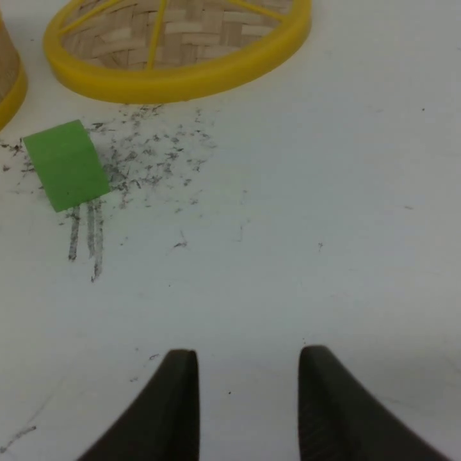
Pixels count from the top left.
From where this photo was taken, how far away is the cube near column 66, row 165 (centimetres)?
32 centimetres.

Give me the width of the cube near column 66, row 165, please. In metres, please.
My estimate is 0.04 metres.

